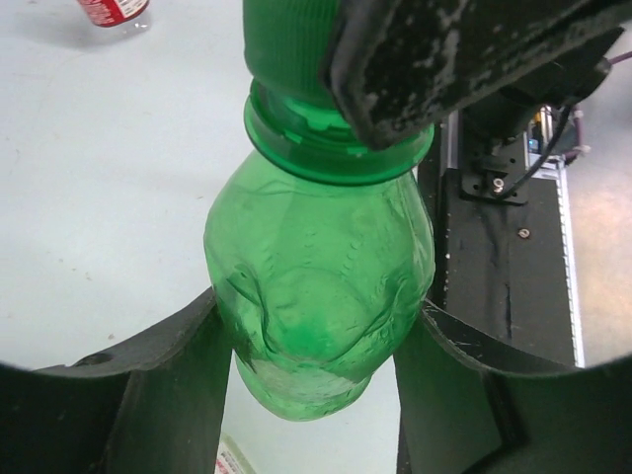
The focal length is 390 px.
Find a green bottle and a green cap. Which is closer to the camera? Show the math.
Green bottle: pixel (321, 296), depth ≈ 8.6 cm
Green cap: pixel (291, 49), depth ≈ 5.2 cm
Depths: 5.2 < 8.6
Closer: green cap
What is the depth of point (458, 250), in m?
0.371
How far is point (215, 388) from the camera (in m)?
0.107
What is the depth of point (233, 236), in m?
0.090
